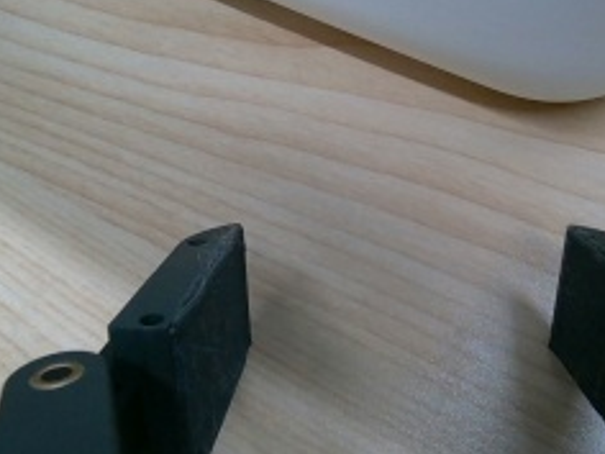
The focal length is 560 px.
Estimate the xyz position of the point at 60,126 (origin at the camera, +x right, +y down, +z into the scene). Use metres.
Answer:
(-0.057, -0.024, 0.139)

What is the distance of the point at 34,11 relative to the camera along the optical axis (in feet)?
0.53

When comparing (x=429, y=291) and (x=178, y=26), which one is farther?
(x=178, y=26)

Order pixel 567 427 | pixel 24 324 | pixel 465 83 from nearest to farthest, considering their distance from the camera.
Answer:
pixel 567 427 < pixel 24 324 < pixel 465 83

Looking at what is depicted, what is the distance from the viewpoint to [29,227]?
125mm

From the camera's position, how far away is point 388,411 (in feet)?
0.32

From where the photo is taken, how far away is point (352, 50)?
14.6cm

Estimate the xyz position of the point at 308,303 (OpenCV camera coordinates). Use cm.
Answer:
(0.2, 1.5, 11.0)

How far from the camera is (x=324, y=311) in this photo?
0.11m

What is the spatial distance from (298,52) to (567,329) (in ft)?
0.32

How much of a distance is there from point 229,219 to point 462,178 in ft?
0.17

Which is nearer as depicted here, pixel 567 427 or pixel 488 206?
pixel 567 427

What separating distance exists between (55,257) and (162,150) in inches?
1.31

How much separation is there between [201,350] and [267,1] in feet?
0.39

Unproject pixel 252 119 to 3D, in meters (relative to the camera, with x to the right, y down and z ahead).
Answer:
(-0.011, -0.026, 0.136)

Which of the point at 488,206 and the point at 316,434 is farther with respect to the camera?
the point at 488,206

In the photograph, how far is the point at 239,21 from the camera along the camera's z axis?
0.15 m

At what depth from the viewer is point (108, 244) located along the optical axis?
121 millimetres

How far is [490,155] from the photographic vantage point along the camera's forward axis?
0.12 m

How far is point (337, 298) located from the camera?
0.11 m

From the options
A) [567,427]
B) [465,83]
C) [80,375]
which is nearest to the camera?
[80,375]

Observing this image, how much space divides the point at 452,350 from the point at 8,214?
0.10 m
